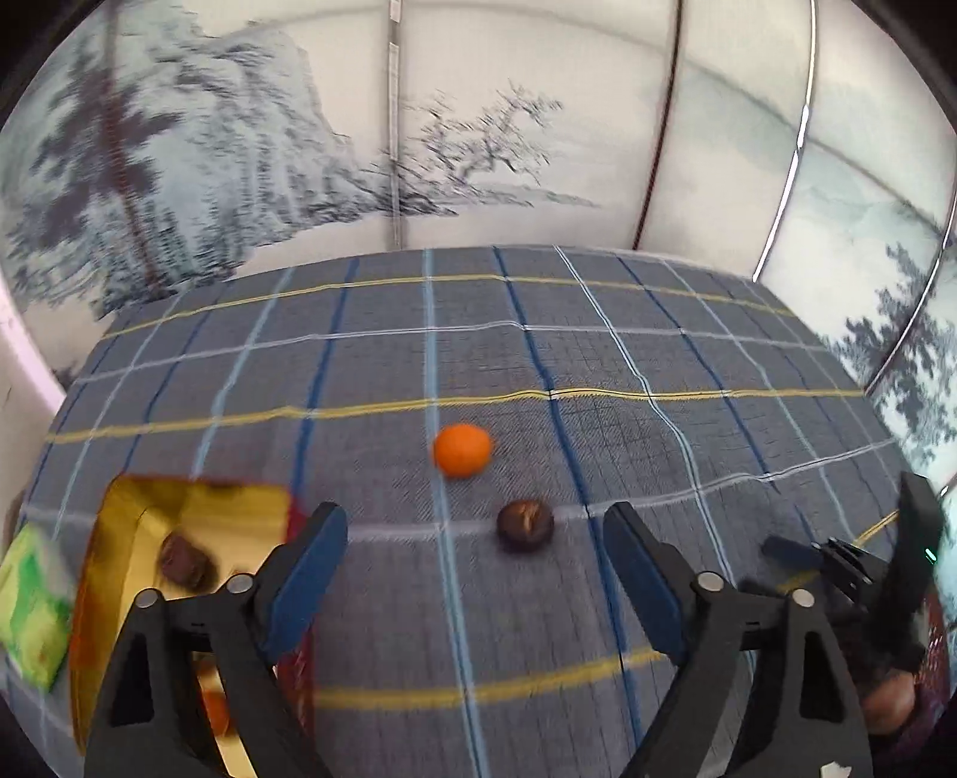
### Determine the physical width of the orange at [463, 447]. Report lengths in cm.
4.0 cm.

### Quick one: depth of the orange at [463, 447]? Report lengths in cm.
24.5 cm.

